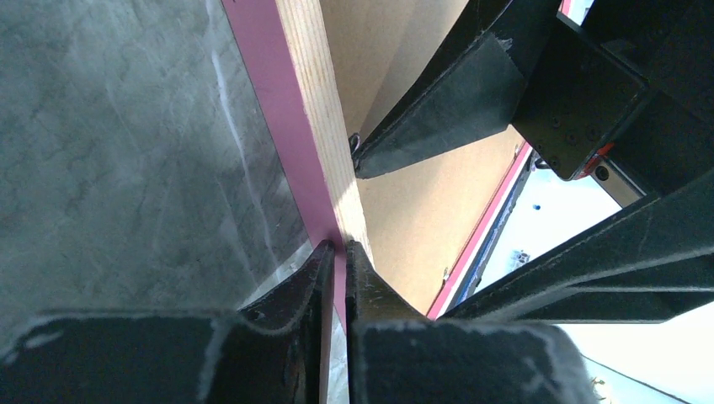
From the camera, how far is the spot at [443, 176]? 10.0 inches
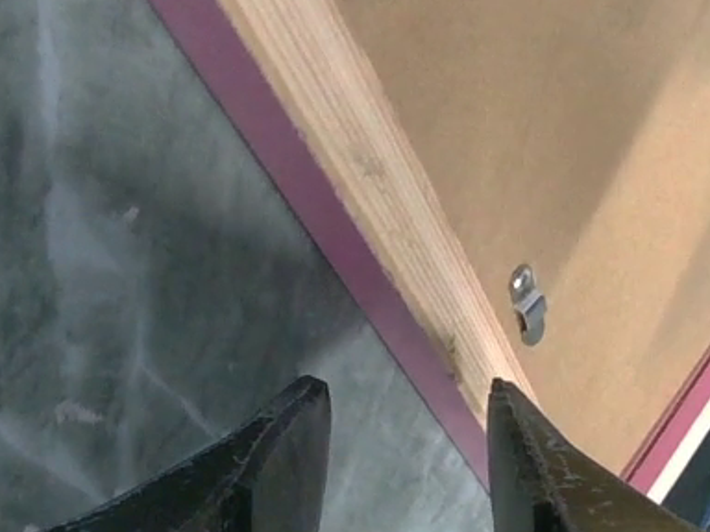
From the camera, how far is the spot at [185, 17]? 4.3 inches
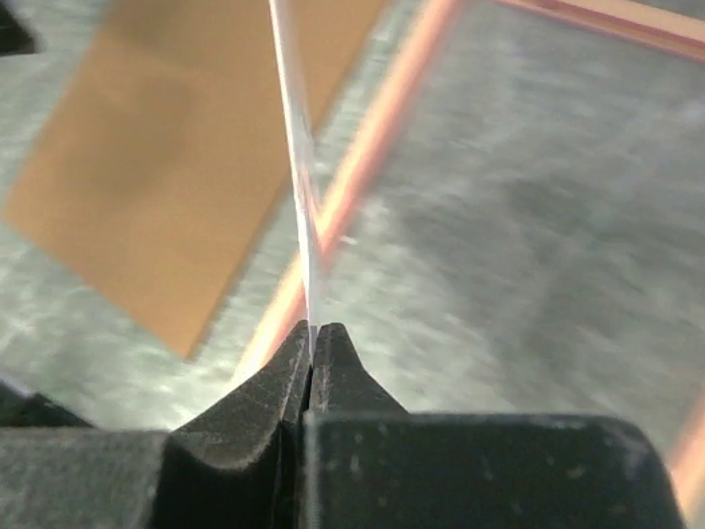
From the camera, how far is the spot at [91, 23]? 25.0 inches
